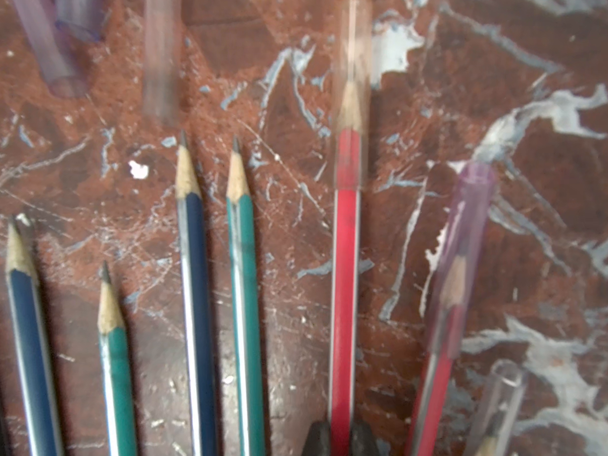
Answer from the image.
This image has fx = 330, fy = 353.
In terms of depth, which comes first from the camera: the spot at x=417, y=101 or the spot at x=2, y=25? the spot at x=417, y=101
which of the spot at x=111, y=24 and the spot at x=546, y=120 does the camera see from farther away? the spot at x=111, y=24
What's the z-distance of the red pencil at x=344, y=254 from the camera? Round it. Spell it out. nine centimetres
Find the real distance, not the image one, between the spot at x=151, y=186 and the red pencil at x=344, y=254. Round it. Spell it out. six centimetres
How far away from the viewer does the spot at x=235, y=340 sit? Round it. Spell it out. ten centimetres
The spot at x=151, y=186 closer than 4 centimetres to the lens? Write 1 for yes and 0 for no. 0
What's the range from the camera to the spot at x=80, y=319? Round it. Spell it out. eleven centimetres
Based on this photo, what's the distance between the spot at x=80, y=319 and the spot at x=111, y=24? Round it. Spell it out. nine centimetres
